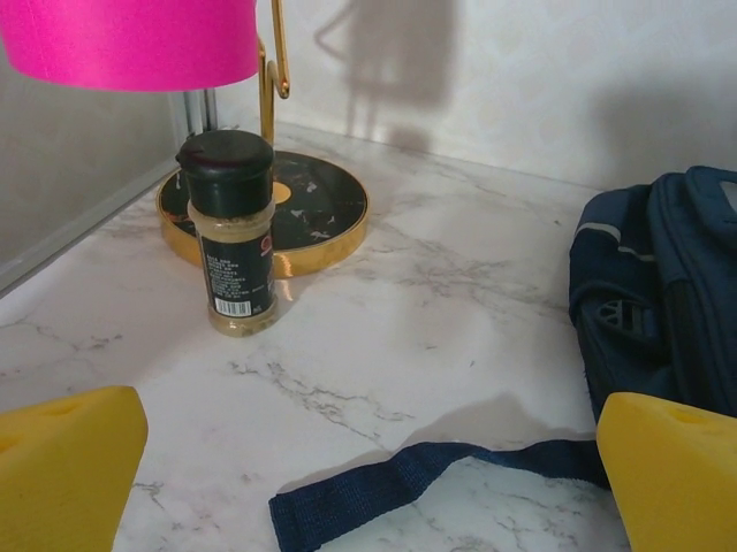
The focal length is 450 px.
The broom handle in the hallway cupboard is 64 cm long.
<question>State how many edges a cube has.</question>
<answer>A cube has twelve edges.</answer>
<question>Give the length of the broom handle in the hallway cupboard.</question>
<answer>64 cm</answer>
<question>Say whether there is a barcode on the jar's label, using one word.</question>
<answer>Yes</answer>
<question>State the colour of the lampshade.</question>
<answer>The lampshade is bright pink.</answer>
<question>Which one is farther, camera-wise: the spot near (302, 213) or the spice jar near (234, 234)?</question>
<answer>spot near (302, 213)</answer>
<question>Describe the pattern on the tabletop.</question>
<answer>The tabletop has a marble pattern with grey veins on a pale background.</answer>
